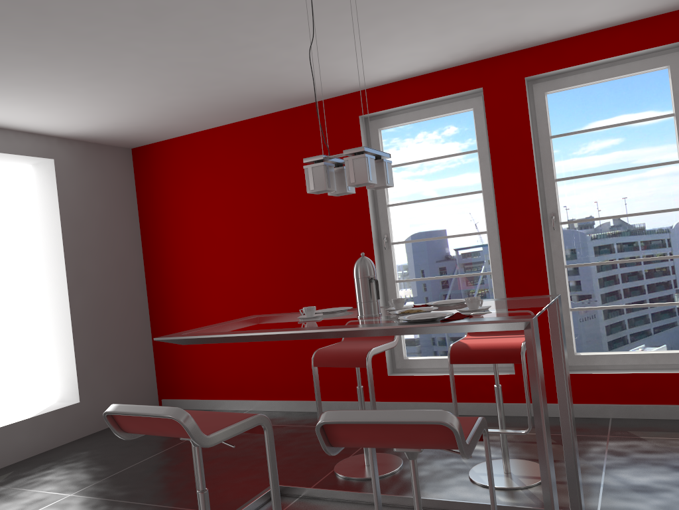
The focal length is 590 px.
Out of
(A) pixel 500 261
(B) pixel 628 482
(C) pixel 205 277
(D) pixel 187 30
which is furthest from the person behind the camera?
(C) pixel 205 277

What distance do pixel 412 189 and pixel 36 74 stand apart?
8.97ft

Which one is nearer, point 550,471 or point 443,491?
point 550,471

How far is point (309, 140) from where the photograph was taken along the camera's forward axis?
496 cm

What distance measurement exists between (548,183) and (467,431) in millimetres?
2964

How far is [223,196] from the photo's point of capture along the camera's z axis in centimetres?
539

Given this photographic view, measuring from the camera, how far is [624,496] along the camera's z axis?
2.80 meters

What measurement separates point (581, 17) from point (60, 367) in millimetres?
4886

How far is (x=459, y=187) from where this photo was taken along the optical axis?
14.8 feet

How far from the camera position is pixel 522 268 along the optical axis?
4.22 m

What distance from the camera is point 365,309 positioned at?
259cm

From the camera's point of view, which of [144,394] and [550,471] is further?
[144,394]

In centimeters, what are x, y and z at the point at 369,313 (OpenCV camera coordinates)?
(13, 26, 259)

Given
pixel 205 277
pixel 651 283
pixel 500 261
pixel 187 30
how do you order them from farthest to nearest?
1. pixel 205 277
2. pixel 500 261
3. pixel 651 283
4. pixel 187 30

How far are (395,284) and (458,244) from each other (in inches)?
24.1

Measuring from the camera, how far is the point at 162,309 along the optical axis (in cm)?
578

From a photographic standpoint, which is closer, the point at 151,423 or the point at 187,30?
the point at 151,423

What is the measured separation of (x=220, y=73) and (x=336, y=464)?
2652 millimetres

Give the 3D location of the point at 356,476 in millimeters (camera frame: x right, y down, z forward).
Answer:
(98, 1279, 3401)

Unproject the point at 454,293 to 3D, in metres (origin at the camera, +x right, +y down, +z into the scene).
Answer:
(0.90, 0.30, 4.58)

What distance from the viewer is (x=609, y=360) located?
408 cm

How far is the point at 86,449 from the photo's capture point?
4.66 metres

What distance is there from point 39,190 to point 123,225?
81 centimetres
